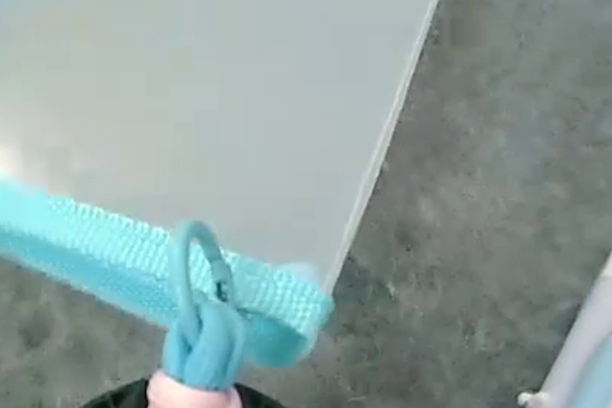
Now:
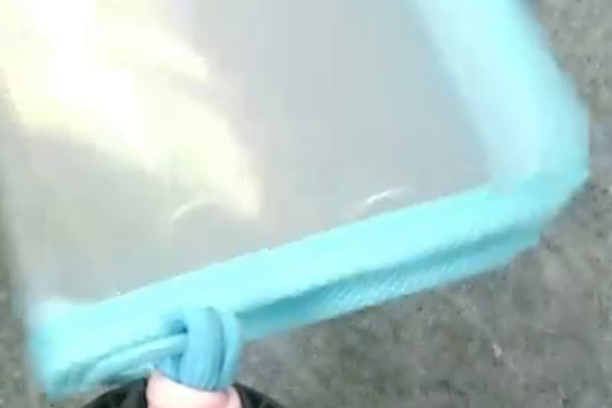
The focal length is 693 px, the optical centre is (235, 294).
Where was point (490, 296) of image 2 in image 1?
[376, 240]
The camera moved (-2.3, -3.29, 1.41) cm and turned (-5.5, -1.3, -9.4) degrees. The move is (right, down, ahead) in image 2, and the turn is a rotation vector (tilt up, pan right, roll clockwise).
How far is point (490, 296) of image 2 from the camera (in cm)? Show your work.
Same point in image 1: (376, 240)
Lens distortion: small
Without the rotation = (376, 240) rotated by (5.5, 1.3, 9.4) degrees = (407, 198)
Shift in y = 198 - 296 = -98 px
Pixels from centre = 198 - 294 = -96 px
Depth = (focal length * move down - pixels from centre * move ahead) / shift = (693 * (-3.29) - (-96) * 1.41) / (-98) = (-2279.97 - (-135.36)) / (-98) = -2144.61 / (-98) = 21.9 cm
